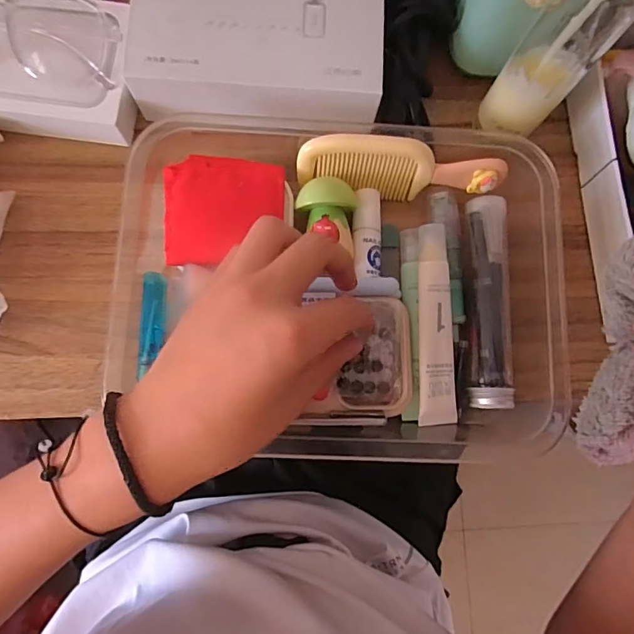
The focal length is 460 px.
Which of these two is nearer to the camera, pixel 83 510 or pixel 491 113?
pixel 83 510

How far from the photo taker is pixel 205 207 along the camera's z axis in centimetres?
28.5

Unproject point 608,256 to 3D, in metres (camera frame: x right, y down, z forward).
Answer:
(0.197, -0.041, 0.312)

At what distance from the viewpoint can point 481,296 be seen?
30.1cm

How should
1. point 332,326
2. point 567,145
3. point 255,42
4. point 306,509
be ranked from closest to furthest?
point 332,326 < point 255,42 < point 567,145 < point 306,509

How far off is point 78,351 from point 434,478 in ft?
1.206

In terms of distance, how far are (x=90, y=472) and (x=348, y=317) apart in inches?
5.42

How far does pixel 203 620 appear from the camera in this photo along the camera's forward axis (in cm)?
28.0

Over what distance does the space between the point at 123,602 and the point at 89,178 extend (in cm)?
32.1

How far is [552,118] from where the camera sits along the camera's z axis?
0.347m

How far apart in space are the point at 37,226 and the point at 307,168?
0.619 feet

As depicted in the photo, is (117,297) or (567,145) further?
(567,145)

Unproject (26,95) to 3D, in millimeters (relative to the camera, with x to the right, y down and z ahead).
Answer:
(-194, -148, 309)

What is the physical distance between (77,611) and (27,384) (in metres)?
0.200

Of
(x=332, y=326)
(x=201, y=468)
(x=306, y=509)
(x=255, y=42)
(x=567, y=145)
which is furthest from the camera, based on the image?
(x=306, y=509)

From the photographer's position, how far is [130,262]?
0.271m

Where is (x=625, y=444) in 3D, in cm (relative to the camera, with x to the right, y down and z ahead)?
(12.3, 5.1, 18.5)

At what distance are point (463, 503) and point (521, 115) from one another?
0.891m

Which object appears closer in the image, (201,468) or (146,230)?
(201,468)

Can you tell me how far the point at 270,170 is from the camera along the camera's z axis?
29.3cm

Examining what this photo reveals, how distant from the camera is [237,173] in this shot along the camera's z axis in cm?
29.1

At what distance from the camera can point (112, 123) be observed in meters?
0.306

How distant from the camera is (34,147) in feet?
1.063
